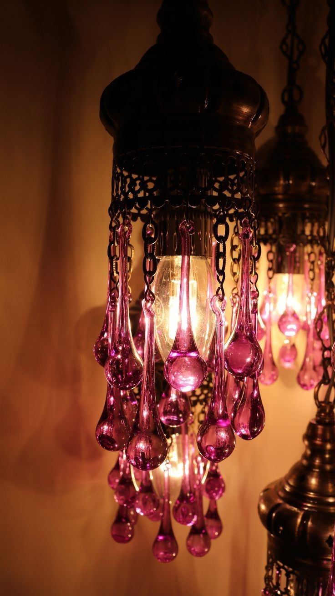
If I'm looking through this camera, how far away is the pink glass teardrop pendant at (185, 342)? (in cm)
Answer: 40.1 cm.
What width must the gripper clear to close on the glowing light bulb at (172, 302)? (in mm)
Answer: I'd put it at 34 mm.
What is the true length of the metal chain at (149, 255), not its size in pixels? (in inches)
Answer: Maybe 2.1 in.
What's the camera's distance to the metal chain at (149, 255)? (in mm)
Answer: I'd say 409 mm.
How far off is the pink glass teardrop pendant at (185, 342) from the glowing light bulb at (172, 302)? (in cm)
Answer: ~5.4 cm
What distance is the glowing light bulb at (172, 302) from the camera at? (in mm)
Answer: It's 450 mm away.
